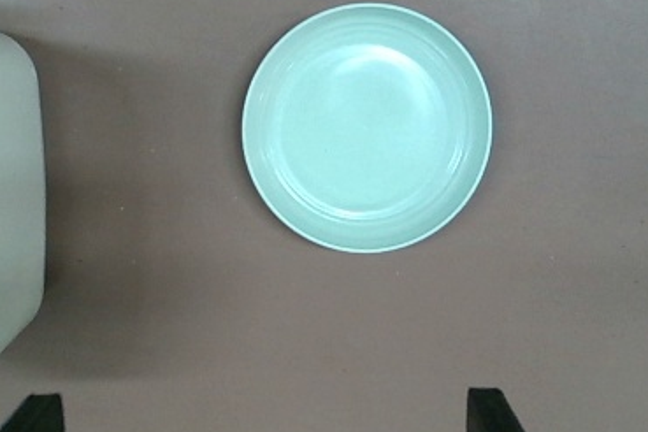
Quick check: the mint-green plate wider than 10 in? No
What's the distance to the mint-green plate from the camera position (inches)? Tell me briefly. About 21.9 in.
